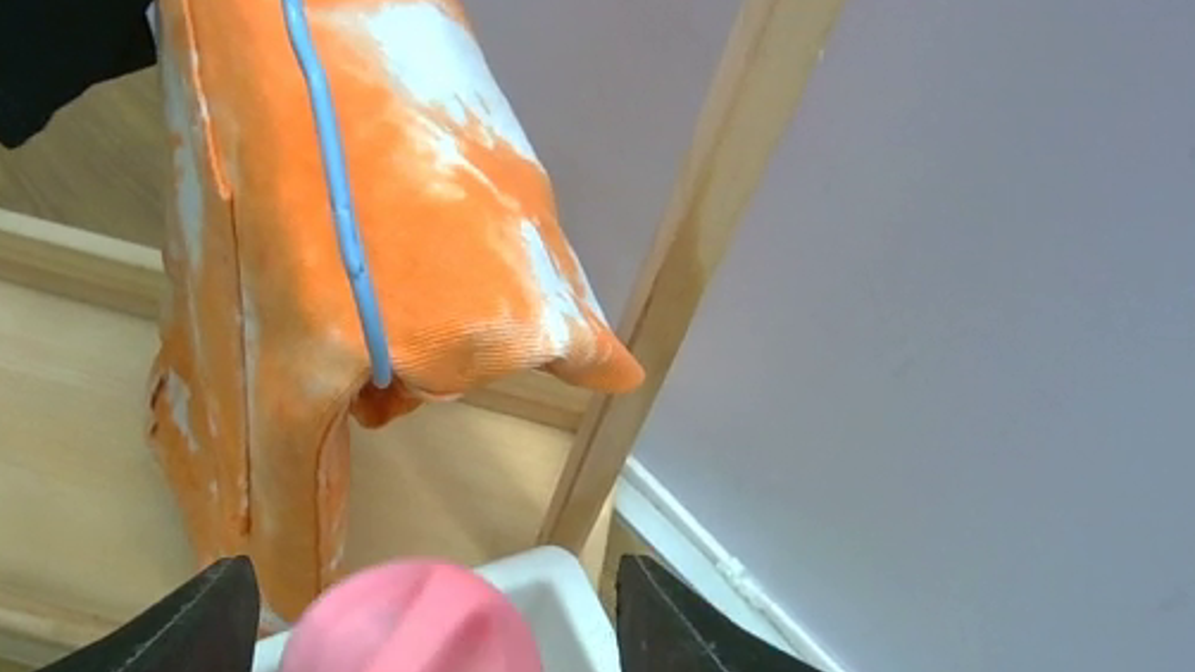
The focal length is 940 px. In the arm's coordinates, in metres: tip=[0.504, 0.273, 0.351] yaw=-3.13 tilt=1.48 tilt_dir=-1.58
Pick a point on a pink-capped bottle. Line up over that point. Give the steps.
Pink-capped bottle: pixel (408, 670)
Going straight down, the gripper lands at: (432, 579)
Offset right in the picture ≈ -0.004 m
Offset up in the picture ≈ -0.017 m
Picture right, in the arm's axes = (cos(yaw), sin(yaw)) = (cos(-3.13), sin(-3.13)) = (-1.000, -0.012)
Picture up, in the arm's axes = (-sin(yaw), cos(yaw)) = (0.012, -1.000)
Move = offset right * picture right + offset up * picture up = -0.004 * (-1.000, -0.012) + (-0.017) * (0.012, -1.000) = (0.004, 0.017) m
Goal = tip + move = (0.504, 0.273) + (0.004, 0.017) = (0.508, 0.290) m
Length of the move = sqrt(0.004^2 + 0.017^2) = 0.017 m
Lined up already (within 0.02 m)? 0.017 < 0.02, so yes
